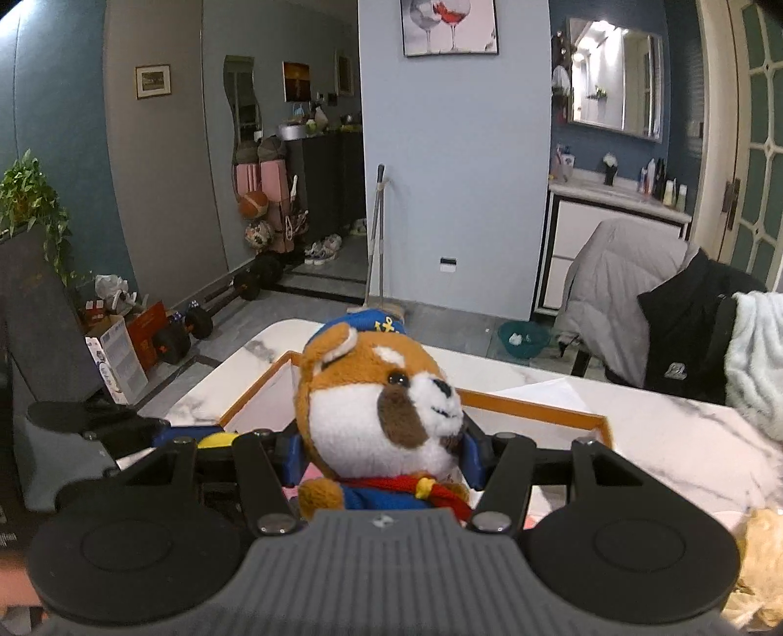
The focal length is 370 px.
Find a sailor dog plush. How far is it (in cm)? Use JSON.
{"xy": [379, 414], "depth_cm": 10.7}
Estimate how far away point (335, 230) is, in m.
3.25
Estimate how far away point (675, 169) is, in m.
1.42
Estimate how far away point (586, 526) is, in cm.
5.1
